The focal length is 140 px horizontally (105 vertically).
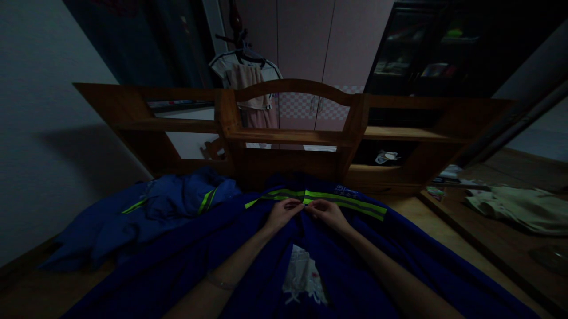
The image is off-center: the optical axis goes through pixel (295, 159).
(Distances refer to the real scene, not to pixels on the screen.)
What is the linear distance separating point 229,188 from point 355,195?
362mm

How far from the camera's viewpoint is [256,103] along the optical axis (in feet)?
3.709

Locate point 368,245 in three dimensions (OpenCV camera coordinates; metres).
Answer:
(0.156, 0.242, 0.293)

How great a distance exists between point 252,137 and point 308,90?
24.1 centimetres

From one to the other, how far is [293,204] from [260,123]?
1147 mm

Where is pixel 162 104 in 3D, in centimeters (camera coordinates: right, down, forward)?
(-74.9, -41.7, 77.6)

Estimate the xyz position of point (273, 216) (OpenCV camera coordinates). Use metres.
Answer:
(-0.052, 0.183, 0.338)

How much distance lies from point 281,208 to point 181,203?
26.2 centimetres

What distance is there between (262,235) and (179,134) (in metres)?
0.914

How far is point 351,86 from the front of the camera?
128.7 centimetres

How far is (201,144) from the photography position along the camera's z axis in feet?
3.007

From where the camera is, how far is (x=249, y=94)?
0.404m

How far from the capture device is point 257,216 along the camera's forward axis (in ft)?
1.225

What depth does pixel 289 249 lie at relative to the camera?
30.4 centimetres

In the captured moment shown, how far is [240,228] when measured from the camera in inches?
13.07

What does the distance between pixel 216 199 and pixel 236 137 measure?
8.95 inches

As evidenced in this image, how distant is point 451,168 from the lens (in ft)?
4.476

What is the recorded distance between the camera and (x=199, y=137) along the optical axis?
2.884 feet
